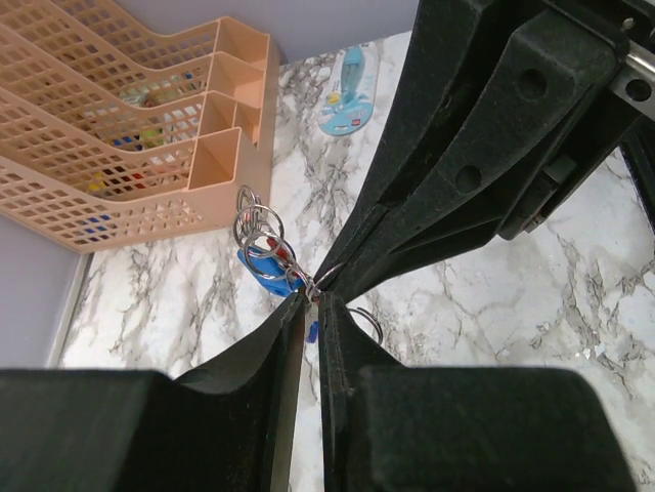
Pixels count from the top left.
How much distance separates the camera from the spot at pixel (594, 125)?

126 mm

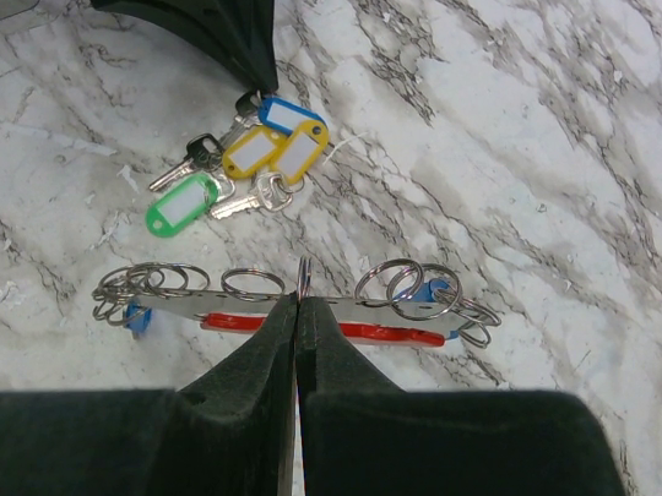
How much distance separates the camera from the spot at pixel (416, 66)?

360 mm

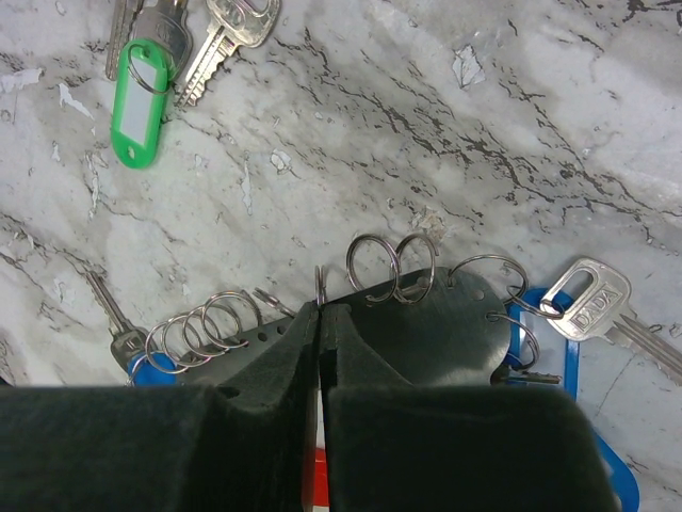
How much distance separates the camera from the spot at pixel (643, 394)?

134 mm

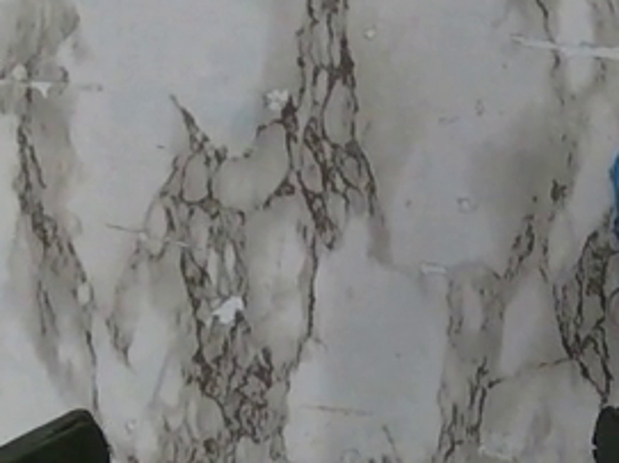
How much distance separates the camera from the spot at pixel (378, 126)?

221 mm

